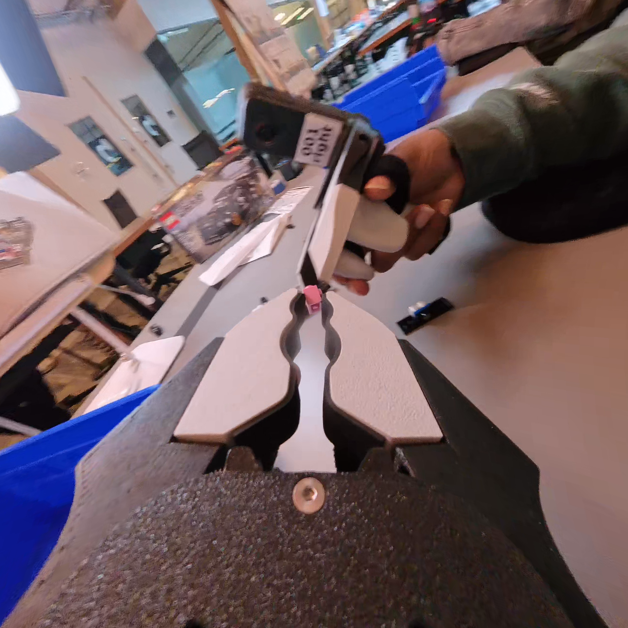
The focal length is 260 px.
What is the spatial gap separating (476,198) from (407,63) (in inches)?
24.45

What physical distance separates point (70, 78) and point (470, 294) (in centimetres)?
625.6

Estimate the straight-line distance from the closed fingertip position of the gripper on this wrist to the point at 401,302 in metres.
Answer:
0.149

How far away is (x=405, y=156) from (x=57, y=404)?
7.771ft

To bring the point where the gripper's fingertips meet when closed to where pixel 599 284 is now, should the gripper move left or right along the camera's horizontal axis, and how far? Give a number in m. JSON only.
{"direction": "right", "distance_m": 0.202}

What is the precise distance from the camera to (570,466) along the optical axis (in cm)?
13.5

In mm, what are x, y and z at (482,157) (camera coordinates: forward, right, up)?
(206, 132, 122)

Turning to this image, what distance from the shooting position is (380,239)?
16.0 cm

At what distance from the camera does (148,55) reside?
15.682ft

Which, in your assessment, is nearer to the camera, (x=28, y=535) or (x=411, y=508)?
(x=411, y=508)

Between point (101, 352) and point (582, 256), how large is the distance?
3.560 meters

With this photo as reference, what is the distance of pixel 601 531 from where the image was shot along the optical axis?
0.388ft

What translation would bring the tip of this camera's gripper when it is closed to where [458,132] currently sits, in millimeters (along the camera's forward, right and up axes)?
(60, 112, 130)

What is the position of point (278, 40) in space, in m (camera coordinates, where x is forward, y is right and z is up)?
(0.964, -0.129, 1.000)

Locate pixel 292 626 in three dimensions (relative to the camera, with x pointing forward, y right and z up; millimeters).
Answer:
(36, -3, -42)

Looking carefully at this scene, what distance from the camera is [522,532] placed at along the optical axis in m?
0.048

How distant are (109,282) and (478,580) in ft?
6.843

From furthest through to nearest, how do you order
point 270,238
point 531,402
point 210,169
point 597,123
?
point 210,169 → point 270,238 → point 597,123 → point 531,402

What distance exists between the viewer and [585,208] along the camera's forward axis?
0.210 meters

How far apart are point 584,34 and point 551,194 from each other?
0.658 metres

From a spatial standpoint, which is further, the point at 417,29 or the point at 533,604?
the point at 417,29

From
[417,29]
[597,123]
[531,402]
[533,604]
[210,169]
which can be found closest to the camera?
[533,604]

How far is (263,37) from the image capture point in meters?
0.898

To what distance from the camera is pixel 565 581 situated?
0.140 feet

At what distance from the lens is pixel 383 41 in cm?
211.0

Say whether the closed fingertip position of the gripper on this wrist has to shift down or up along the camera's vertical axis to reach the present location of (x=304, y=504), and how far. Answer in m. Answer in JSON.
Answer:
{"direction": "down", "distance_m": 0.046}

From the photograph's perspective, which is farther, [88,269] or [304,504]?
[88,269]
